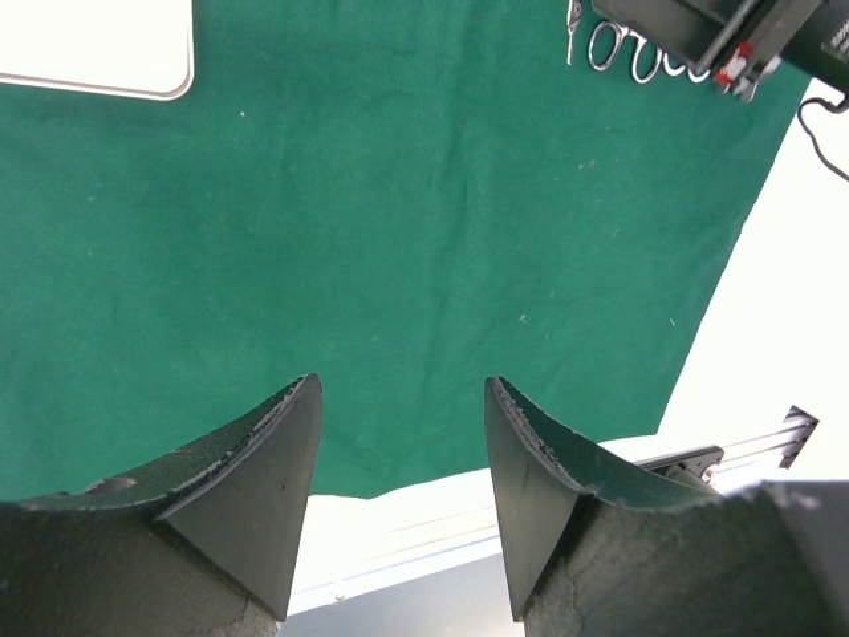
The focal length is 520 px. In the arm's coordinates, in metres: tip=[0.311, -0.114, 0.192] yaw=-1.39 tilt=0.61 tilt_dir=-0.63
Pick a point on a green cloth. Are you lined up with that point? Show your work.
Green cloth: pixel (385, 199)
Going straight down, the gripper lands at: (274, 223)
Error right in the picture ≈ 0.066 m
Error up in the picture ≈ 0.006 m
Picture right, in the arm's axes = (cos(yaw), sin(yaw)) = (cos(-1.39), sin(-1.39)) = (0.180, -0.984)
Picture up, in the arm's axes = (-sin(yaw), cos(yaw)) = (0.984, 0.180)
Move = error right * picture right + error up * picture up = 0.066 * (0.180, -0.984) + 0.006 * (0.984, 0.180) = (0.018, -0.064) m
New position = tip + move = (0.311, -0.114) + (0.018, -0.064) = (0.329, -0.178) m
Distance to move = sqrt(0.018^2 + (-0.064)^2) = 0.066 m
Lined up (within 0.02 m)? 0.066 >= 0.02, so no
